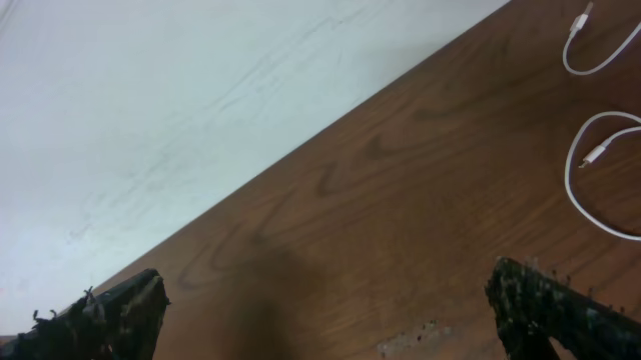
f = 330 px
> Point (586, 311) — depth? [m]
0.061 metres
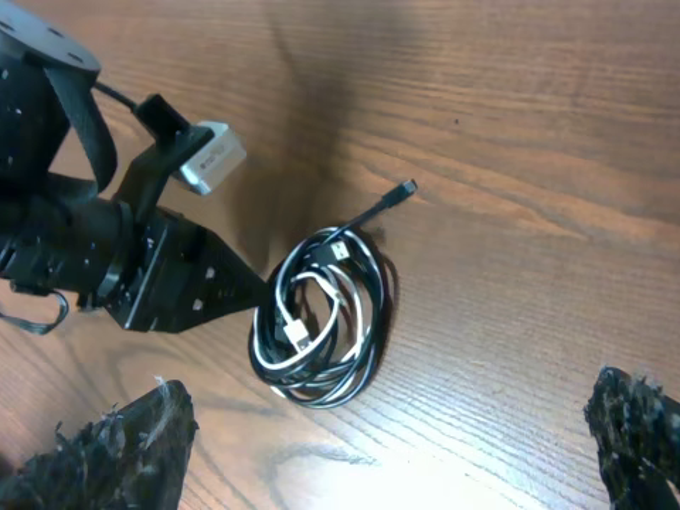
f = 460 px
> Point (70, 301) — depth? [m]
0.518 metres
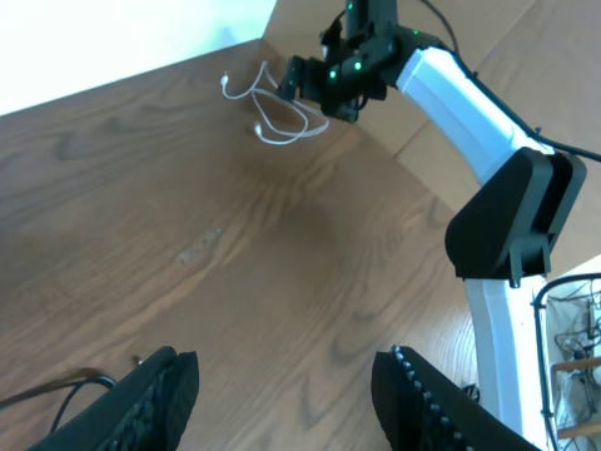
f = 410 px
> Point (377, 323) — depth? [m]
0.623 metres
